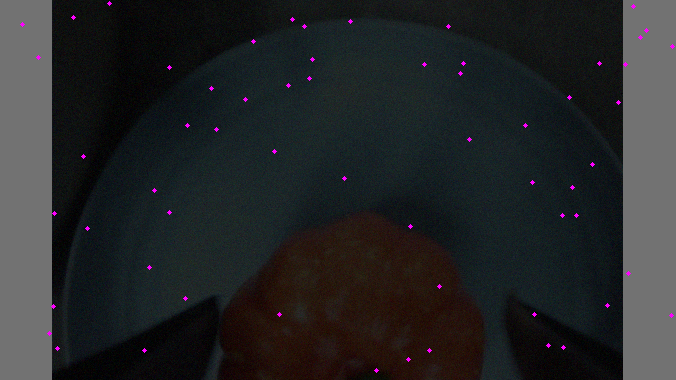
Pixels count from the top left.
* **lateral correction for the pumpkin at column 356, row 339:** 0.2 cm left.
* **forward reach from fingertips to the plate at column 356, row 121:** 6.0 cm.
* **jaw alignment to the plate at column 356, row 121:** 0.3 cm left and 4.9 cm up.
